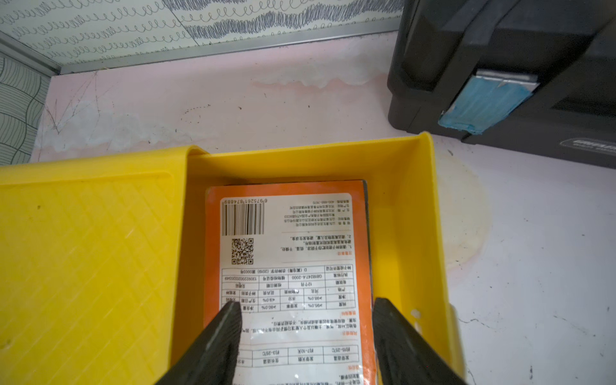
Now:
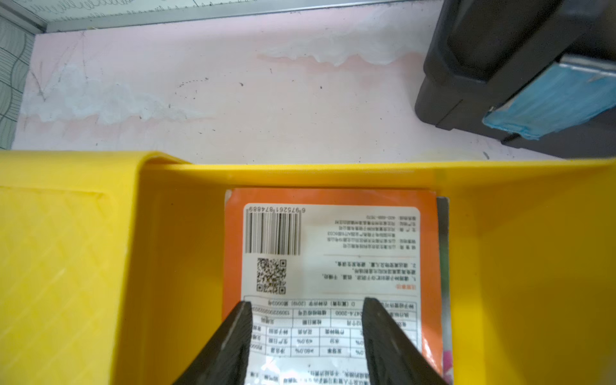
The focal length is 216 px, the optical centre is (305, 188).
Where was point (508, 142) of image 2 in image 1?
[465, 140]
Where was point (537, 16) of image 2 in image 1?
[452, 45]
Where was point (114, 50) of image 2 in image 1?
[124, 86]
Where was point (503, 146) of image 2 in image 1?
[463, 144]
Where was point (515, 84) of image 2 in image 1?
[452, 92]
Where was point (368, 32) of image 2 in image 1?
[345, 60]
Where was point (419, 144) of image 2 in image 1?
hidden
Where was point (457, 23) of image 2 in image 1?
[405, 51]
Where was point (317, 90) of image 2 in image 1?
[306, 108]
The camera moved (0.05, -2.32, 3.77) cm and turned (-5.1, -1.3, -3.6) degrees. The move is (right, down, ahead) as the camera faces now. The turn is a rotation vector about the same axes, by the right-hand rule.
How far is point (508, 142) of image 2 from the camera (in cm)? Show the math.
Same point in image 1: (465, 140)
Lens distortion: small
With the camera's turn undone = (465, 140) rotated by (5.1, 1.3, 3.6) degrees = (480, 129)
Parallax in x = 480 - 508 = -28 px
Pixels from centre = 480 - 305 = 175 px
Depth = (focal length × move right - pixels from centre × move ahead) / parallax = (216 × 0.05 - 175 × 3.77) / (-28) = (10.8 - 659.75) / (-28) = -648.95 / (-28) = 23.2 cm
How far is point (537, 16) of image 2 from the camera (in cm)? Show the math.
Same point in image 1: (452, 45)
Lens distortion: small, but non-square pixels can throw off triangulation
Depth ≈ 10.8 cm
